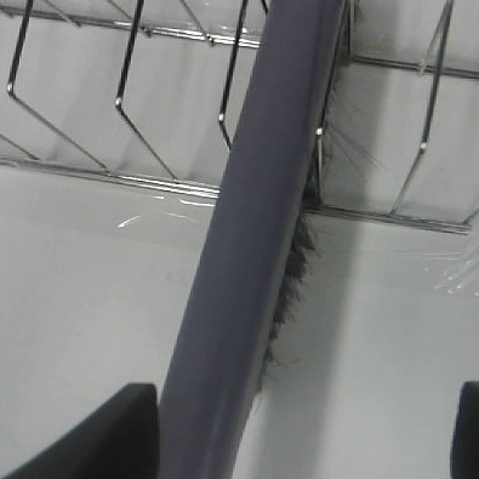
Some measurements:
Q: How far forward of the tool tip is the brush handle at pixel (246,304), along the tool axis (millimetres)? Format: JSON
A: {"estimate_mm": 94}
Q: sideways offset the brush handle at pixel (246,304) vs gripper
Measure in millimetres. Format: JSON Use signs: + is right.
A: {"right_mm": -19}
